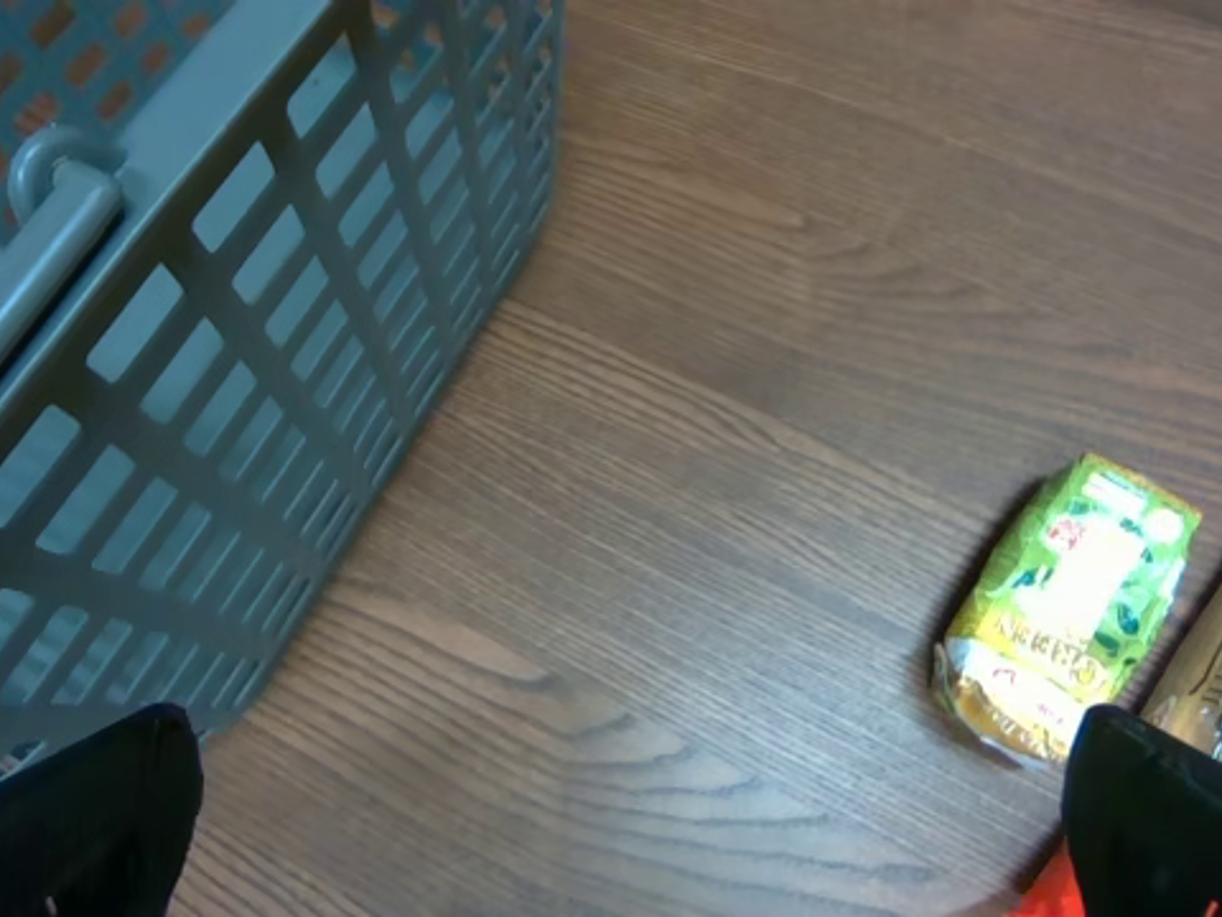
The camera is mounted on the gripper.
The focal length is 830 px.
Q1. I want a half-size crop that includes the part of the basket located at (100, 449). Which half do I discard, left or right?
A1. right

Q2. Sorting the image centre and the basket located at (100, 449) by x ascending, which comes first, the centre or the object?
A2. the object

